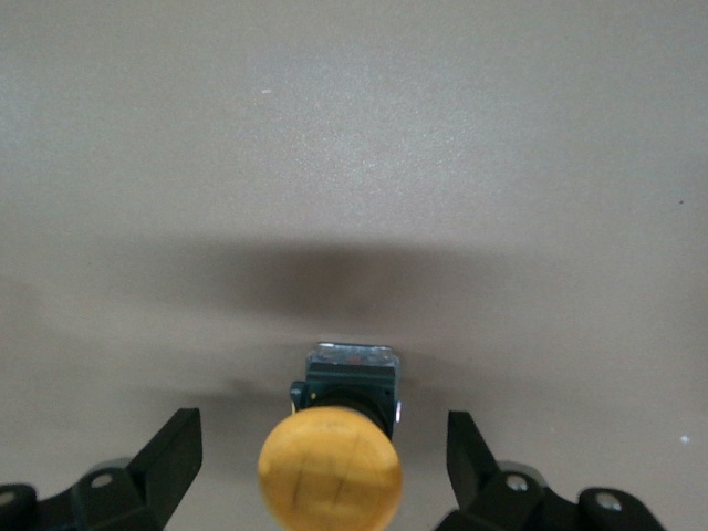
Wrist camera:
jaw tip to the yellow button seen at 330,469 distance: 6 cm
